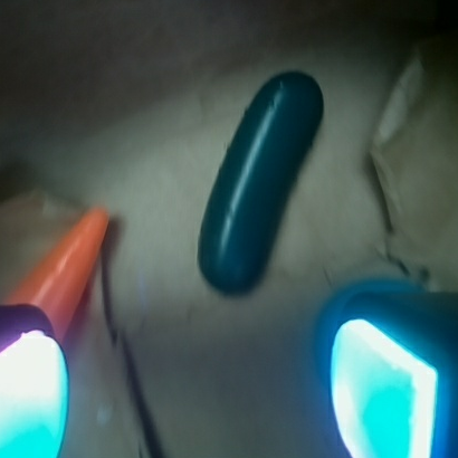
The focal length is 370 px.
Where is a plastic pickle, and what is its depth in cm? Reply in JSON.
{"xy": [260, 182], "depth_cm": 11.4}
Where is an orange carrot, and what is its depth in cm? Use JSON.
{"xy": [61, 264], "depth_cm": 12.2}
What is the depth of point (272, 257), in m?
0.125
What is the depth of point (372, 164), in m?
0.123
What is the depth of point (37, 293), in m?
0.120
